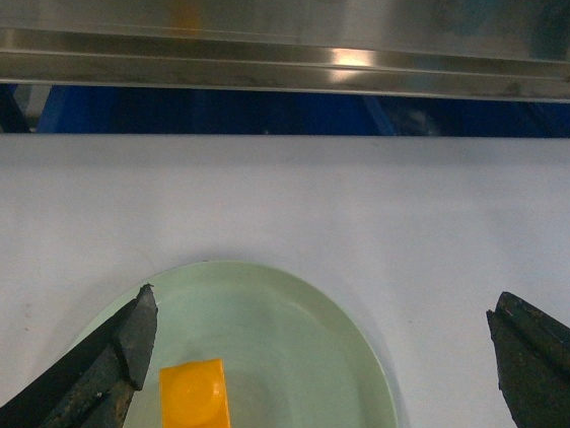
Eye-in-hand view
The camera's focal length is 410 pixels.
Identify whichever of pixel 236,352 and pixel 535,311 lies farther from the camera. pixel 236,352
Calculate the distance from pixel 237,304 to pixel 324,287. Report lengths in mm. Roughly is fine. 60
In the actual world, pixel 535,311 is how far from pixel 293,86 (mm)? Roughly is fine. 198
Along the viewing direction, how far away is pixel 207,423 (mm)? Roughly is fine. 166
